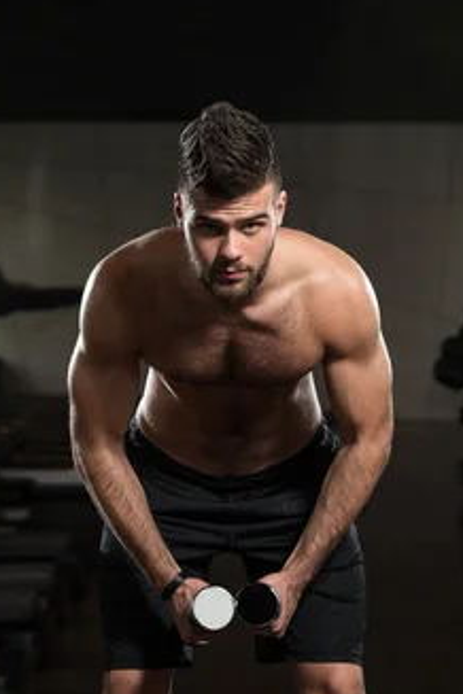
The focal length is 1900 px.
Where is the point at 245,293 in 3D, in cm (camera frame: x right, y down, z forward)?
(2, -6, 233)

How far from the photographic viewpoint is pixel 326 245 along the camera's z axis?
2486 mm

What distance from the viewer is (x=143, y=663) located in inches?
102

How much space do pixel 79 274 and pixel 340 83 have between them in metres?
3.36

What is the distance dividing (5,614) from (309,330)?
7.19 ft

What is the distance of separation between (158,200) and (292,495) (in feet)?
38.2

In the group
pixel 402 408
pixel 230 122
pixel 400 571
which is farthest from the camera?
pixel 402 408

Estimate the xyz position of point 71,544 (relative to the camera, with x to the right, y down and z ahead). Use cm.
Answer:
(-55, 68, 652)

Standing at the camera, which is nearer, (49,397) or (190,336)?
(190,336)

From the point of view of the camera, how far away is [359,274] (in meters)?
2.48

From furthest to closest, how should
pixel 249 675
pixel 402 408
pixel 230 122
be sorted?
pixel 402 408 > pixel 249 675 > pixel 230 122

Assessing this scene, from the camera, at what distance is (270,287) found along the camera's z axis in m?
2.44

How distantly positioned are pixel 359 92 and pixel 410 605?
6738mm

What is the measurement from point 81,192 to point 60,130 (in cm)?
48

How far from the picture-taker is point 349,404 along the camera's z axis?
2488 mm

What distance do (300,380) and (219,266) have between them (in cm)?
39

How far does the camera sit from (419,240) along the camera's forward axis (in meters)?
14.1

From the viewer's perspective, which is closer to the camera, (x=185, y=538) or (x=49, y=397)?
(x=185, y=538)

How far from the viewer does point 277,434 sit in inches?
103

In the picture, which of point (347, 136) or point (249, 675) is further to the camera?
point (347, 136)

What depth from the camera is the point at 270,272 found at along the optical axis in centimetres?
244

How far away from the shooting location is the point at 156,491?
263cm

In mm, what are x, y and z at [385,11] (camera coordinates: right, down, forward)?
(704, -1531, 8783)
